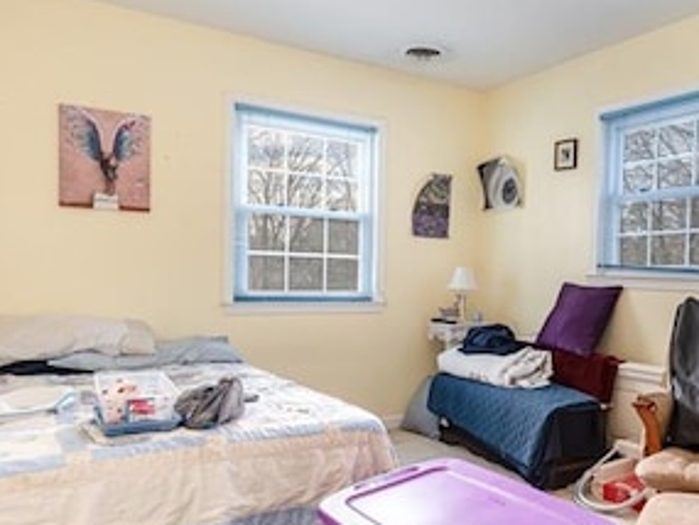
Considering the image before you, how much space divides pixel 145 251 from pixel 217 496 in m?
2.13

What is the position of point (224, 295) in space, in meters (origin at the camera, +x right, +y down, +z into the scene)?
(-0.70, 0.21, 4.10)

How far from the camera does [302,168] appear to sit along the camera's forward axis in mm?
4410

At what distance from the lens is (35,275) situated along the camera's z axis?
3.72 metres

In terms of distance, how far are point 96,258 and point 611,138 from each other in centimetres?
303

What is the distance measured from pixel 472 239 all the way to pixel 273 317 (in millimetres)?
1616

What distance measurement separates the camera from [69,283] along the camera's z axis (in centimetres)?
378

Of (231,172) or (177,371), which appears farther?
(231,172)

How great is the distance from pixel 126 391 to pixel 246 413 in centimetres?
40

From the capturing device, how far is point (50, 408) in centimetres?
253

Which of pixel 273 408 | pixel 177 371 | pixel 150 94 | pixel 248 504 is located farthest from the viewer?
pixel 150 94

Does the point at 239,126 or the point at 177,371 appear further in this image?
the point at 239,126

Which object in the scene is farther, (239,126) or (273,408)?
(239,126)

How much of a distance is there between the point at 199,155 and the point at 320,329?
1.28m

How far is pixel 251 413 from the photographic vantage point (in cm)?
244

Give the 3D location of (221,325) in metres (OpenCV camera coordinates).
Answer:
(-0.71, 0.39, 4.10)

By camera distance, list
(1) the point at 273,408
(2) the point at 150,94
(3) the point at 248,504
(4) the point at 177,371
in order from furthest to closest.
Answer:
(2) the point at 150,94, (4) the point at 177,371, (1) the point at 273,408, (3) the point at 248,504

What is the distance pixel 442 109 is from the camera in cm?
473

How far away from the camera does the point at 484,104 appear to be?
192 inches

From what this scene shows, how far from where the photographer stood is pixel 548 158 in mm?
4216

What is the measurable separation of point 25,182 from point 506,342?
277 centimetres

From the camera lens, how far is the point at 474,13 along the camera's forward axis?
3.46 m

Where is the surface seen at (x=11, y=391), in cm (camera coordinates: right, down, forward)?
(-124, 50, 276)
